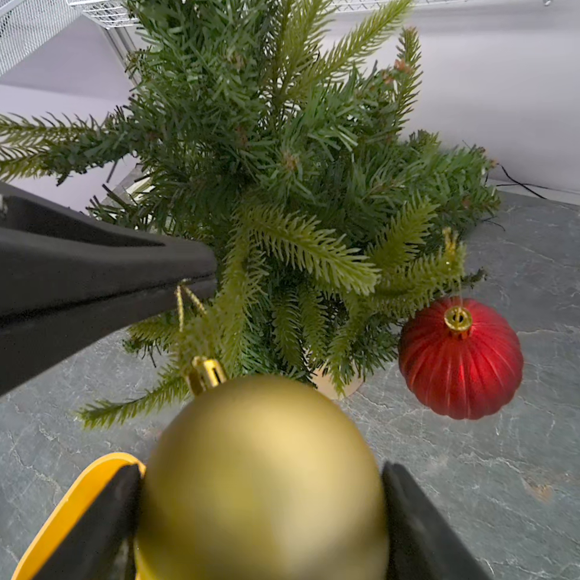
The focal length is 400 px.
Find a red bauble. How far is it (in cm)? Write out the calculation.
Pixel: (460, 356)
Endpoints: (416, 396), (507, 321)
Apparent span = √((507 − 416)² + (396 − 321)²) = 118 px
Physical span ≈ 5.3 cm
Distance from the camera = focal length × physical span / apparent span = 400 × 5.3 / 118 = 18.0 cm
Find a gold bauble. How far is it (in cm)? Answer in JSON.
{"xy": [260, 511], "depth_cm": 7.1}
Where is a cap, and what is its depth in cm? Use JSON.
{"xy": [206, 371], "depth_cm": 9.7}
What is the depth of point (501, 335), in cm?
18.1
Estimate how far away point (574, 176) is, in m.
0.463
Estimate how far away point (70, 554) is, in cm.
6.5
